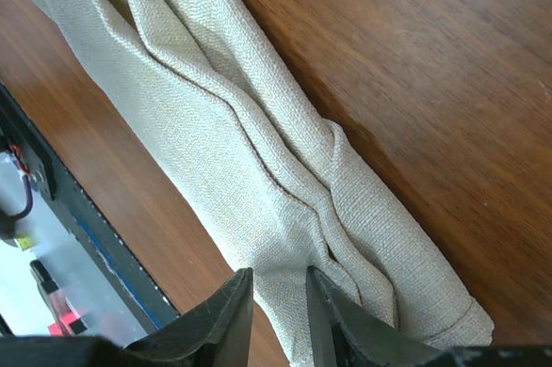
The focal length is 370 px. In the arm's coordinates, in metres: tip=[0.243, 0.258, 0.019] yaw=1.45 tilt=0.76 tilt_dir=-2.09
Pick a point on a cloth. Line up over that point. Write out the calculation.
Cloth: at (270, 175)
Going straight down, the gripper lands at: (280, 275)
Offset right in the image ≈ -0.001 m
Offset up in the image ≈ 0.045 m
Image right, in the arm's axes = (cos(yaw), sin(yaw)) = (cos(1.45), sin(1.45)) = (0.121, 0.993)
Image up, in the arm's axes = (-sin(yaw), cos(yaw)) = (-0.993, 0.121)
Move = offset right × image right + offset up × image up = -0.001 × (0.121, 0.993) + 0.045 × (-0.993, 0.121) = (-0.045, 0.004) m
Target = tip + move = (0.243, 0.258) + (-0.045, 0.004) = (0.198, 0.262) m
Length of the move = √((-0.045)² + 0.004²) = 0.045 m
Lined up before the move (within 0.02 m)? 0.045 ≥ 0.02, so no
